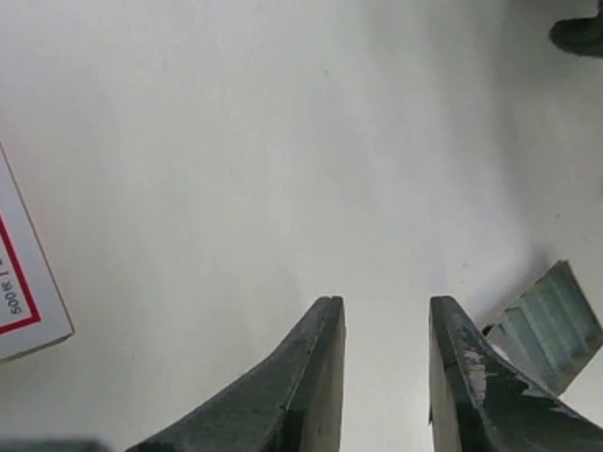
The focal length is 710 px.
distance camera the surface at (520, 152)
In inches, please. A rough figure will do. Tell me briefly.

Roughly 12 inches.

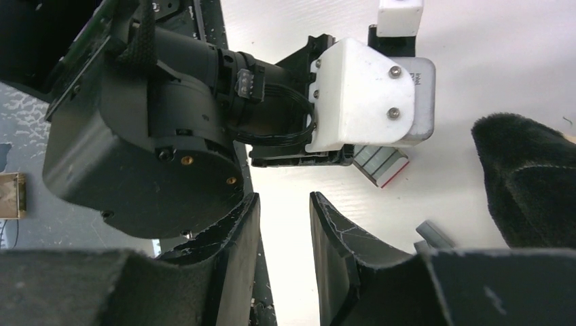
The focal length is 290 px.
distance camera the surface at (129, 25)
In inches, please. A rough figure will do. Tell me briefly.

Roughly 5 inches.

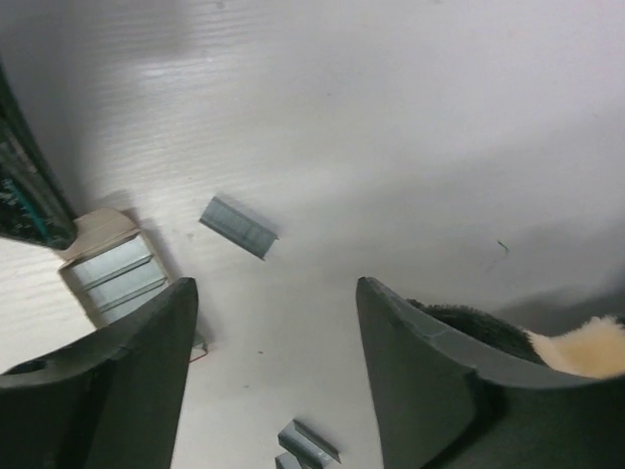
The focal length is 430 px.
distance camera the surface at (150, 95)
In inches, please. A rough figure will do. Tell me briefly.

Roughly 7 inches.

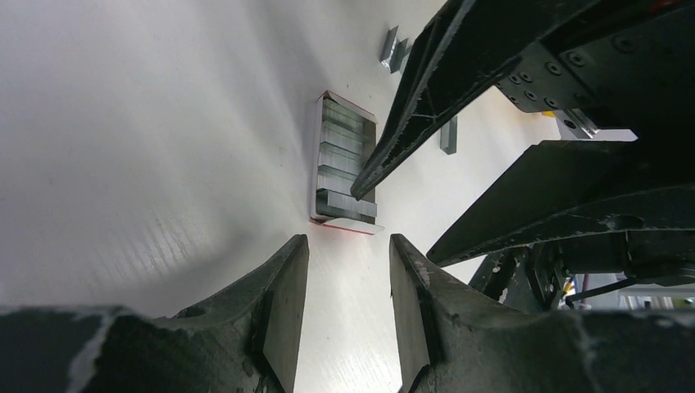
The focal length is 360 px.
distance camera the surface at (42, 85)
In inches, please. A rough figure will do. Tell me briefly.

Roughly 4 inches.

